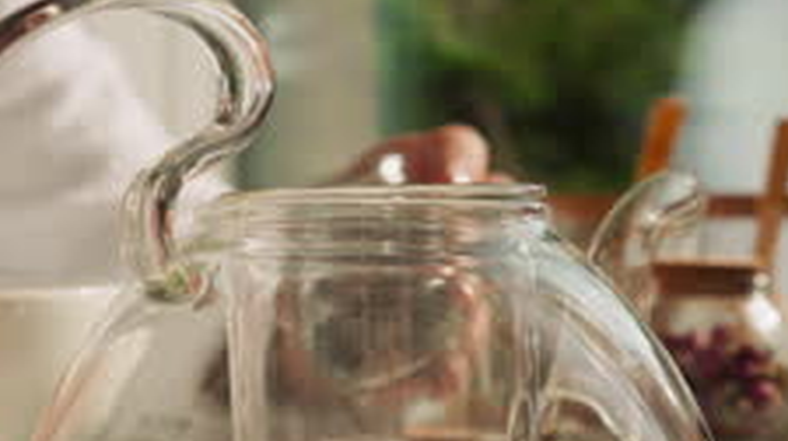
[INFO] the white teacup vs the teapot handle located at (141, 232) closest: the teapot handle
[INFO] depth to the spot at (478, 411): 22.9 inches
[INFO] the jar lid located at (709, 278) farther than the spot at (369, 295) by: 10.4 inches
[INFO] measured depth of the small glass jar located at (733, 355): 32.3 inches
[INFO] the spot at (716, 334) depth (from camera): 32.6 inches
[INFO] distance between the white teacup located at (15, 358) and the small glass jar located at (733, 355): 10.4 inches
